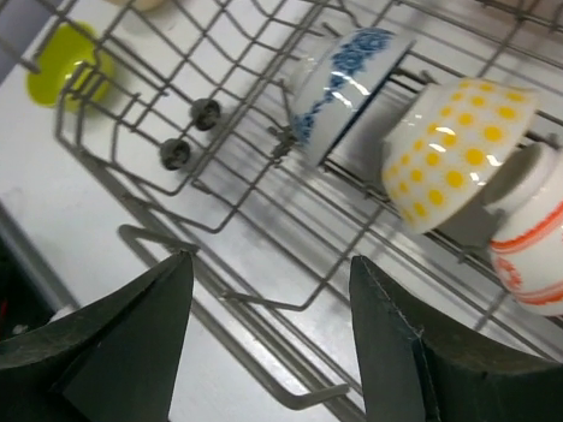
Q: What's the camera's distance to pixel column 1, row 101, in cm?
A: About 67.3 cm.
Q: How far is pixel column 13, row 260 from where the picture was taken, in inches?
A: About 21.8 in.
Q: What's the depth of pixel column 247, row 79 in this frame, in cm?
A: About 49.9 cm.
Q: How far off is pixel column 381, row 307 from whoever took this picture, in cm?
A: About 9.8 cm.
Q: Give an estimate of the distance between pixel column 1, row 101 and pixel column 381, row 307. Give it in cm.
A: About 73.4 cm.
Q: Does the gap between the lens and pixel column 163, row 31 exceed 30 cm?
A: Yes.
